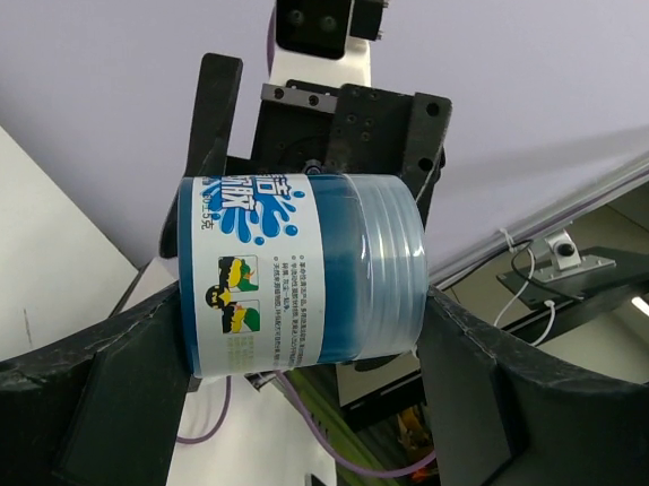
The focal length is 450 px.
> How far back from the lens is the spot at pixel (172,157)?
approximately 703 mm
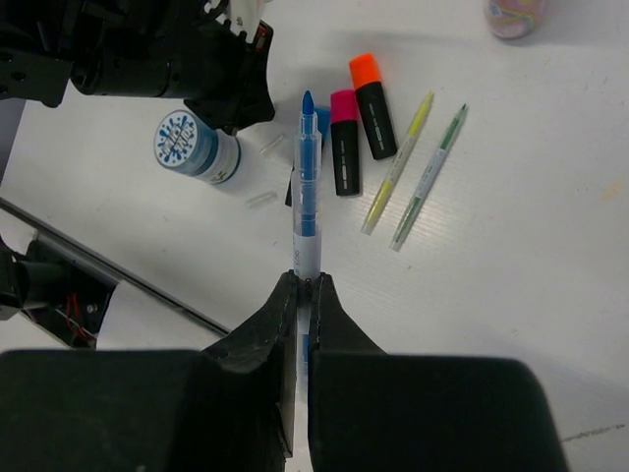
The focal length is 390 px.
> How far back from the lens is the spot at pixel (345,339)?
approximately 84 mm
